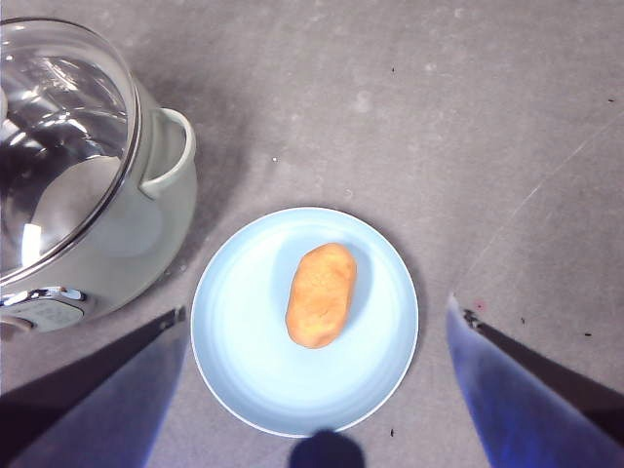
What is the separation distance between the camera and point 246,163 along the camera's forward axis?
0.474 meters

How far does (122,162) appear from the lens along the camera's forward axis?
329 mm

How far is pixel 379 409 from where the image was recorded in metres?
0.375

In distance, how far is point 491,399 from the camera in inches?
3.77

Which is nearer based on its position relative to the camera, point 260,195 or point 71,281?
point 71,281

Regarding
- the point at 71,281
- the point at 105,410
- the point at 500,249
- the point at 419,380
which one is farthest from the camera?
the point at 500,249

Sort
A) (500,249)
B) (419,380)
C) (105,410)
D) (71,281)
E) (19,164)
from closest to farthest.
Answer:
1. (105,410)
2. (71,281)
3. (419,380)
4. (500,249)
5. (19,164)

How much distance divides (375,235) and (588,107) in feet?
0.865

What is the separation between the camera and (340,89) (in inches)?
19.52

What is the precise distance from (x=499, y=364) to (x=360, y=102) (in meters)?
0.427

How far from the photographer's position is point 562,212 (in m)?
0.417

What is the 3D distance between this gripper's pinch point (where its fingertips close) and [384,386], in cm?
26.0

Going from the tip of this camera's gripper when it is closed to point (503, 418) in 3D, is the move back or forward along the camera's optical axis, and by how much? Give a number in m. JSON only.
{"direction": "back", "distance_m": 0.042}

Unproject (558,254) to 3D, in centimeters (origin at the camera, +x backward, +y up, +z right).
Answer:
(-40.4, -2.1, 21.8)

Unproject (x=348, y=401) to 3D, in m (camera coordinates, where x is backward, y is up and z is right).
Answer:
(-0.371, -0.142, 0.024)

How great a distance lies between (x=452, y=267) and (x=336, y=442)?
18.5cm

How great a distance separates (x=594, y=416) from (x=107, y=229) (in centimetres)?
32.6

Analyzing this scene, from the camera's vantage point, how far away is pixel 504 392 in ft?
0.298

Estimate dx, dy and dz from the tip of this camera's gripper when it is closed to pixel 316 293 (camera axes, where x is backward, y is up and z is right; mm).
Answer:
(-221, -24, -3)

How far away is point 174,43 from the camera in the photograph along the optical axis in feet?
1.788

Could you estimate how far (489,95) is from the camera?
1.545ft

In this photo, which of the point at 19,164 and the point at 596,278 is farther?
the point at 19,164

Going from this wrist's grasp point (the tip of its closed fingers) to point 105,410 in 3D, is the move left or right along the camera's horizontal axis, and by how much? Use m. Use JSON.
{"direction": "left", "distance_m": 0.038}

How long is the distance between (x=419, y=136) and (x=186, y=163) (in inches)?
9.67

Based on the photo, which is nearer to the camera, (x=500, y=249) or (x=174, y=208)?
(x=174, y=208)

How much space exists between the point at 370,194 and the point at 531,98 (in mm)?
199

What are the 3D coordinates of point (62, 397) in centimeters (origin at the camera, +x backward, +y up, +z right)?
(-7.8, -2.9, -4.6)
